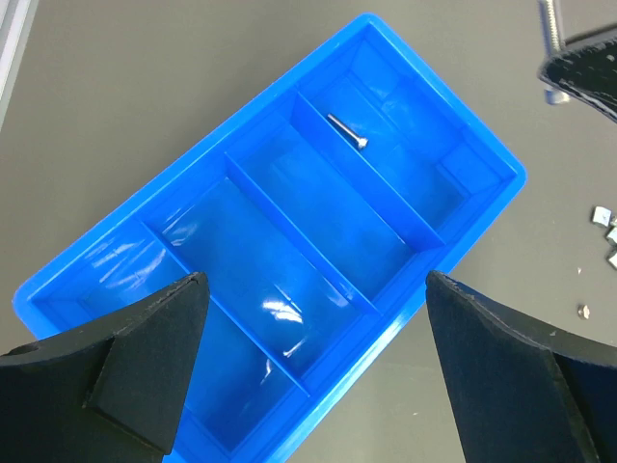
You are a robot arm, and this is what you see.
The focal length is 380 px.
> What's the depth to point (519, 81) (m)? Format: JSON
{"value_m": 0.434}
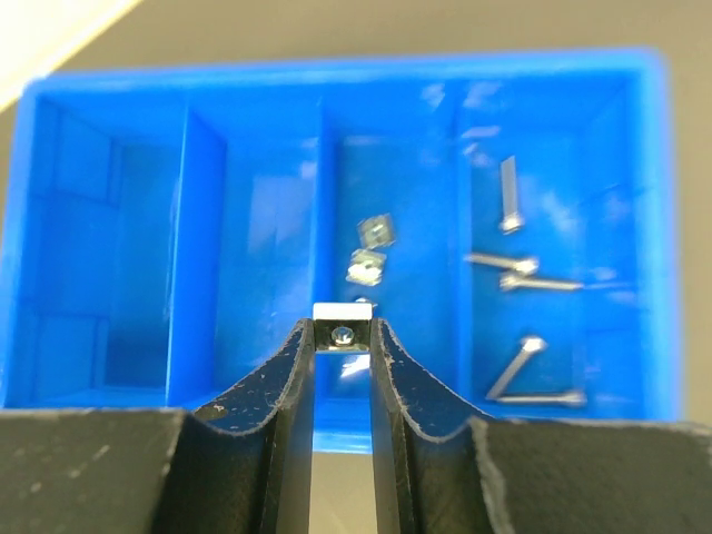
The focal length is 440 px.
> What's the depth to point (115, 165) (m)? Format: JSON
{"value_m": 0.319}
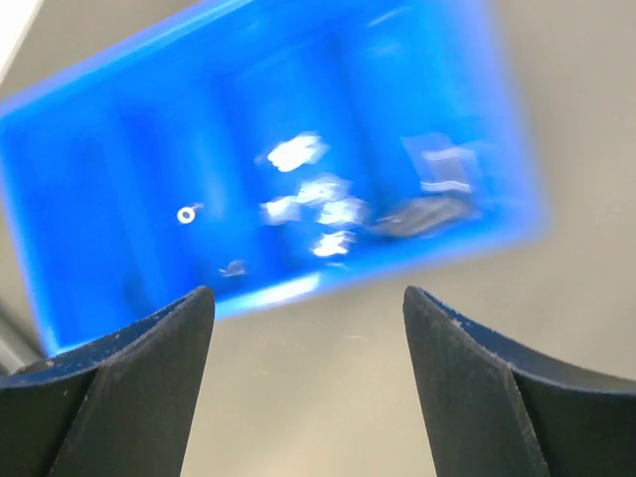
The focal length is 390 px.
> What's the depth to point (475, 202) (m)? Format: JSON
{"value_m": 0.289}
